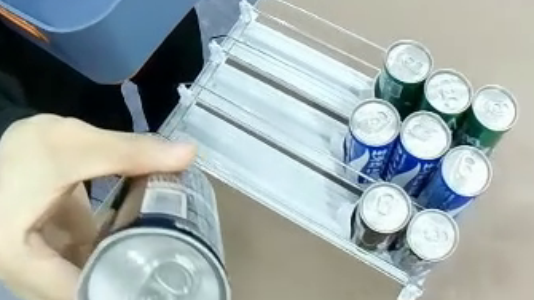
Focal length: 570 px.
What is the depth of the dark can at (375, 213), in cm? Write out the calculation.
Real span ≈ 5.1 cm
Endpoints: (357, 203), (401, 229)
Span in the image = √((401 − 357)² + (229 − 203)²) = 51 px
Depth = focal length × real span / span in the image = 570 × 5.1 / 51 = 57.0 cm
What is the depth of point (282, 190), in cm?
68.7
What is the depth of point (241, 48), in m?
0.759
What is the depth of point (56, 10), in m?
0.525
